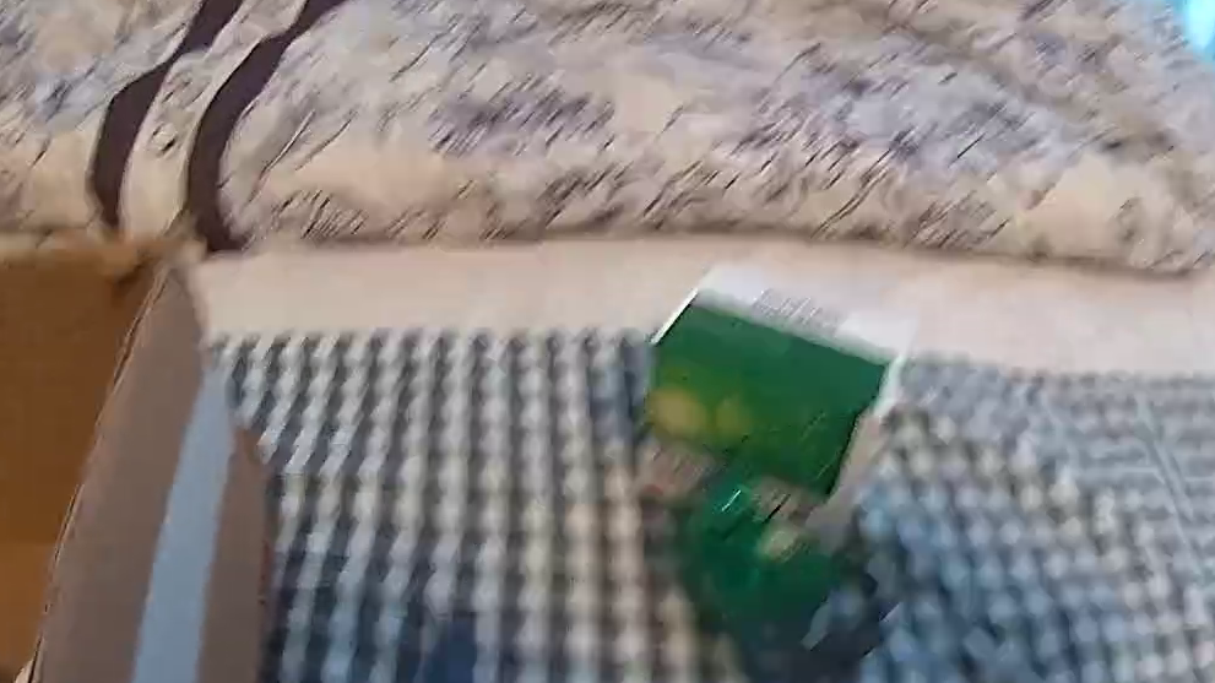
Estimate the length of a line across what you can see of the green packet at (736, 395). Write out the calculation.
Real size ≈ 8.9 cm
Edges: (653, 368), (878, 441)
Size in pixels = √((878 - 653)² + (441 - 368)²) = 237 px
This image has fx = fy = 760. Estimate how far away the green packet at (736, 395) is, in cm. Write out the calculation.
Distance from the camera = focal length · real size / size in pixels = 760 · 8.9 / 237 = 28.5 cm
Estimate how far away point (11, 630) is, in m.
0.248
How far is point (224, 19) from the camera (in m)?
0.520
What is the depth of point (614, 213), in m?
0.456
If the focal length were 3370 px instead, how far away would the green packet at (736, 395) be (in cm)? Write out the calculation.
Distance from the camera = focal length · real size / size in pixels = 3370 · 8.9 / 237 = 126.6 cm
